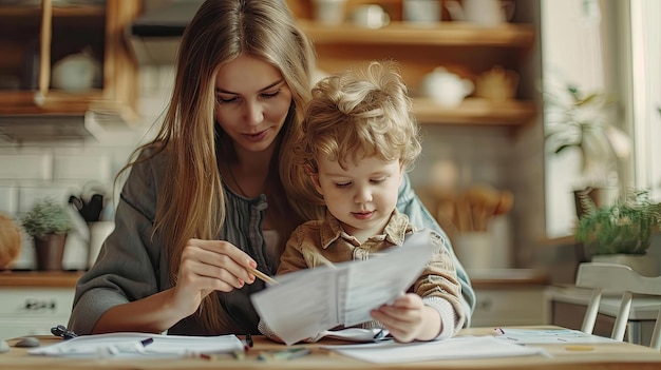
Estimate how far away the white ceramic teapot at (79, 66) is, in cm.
345.1
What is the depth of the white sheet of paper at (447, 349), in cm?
113.9
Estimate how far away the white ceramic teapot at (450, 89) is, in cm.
360.9
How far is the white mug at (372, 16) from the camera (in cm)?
363.7
